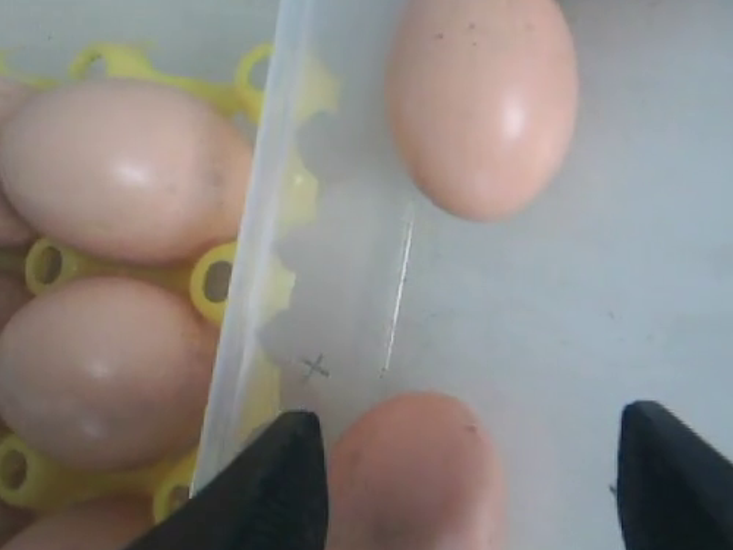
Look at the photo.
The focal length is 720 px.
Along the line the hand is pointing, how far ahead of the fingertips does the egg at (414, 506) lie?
~1.2 cm

